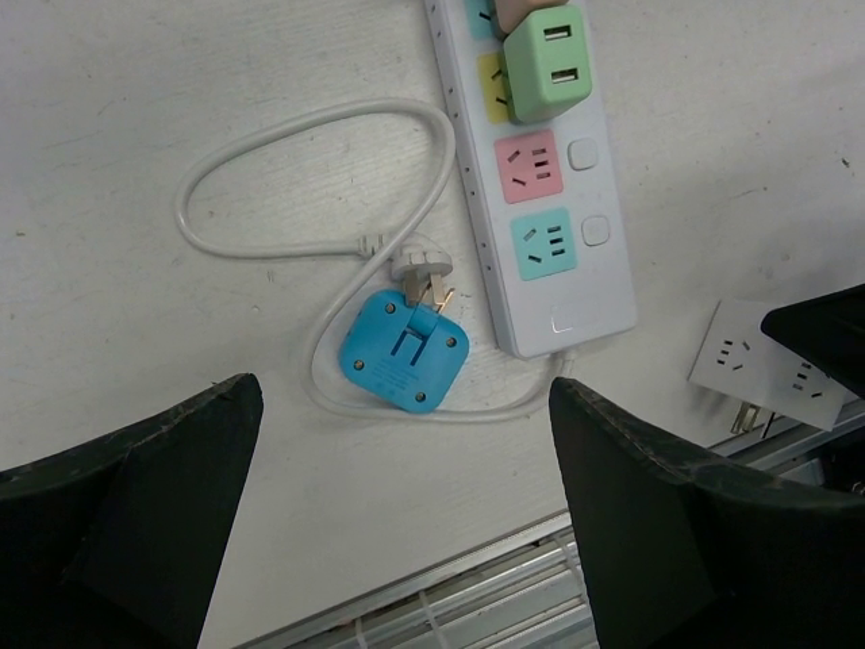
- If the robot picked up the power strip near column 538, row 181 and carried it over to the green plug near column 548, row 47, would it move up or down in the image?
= up
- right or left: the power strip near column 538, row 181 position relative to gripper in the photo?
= right
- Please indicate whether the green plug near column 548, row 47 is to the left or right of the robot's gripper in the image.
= right
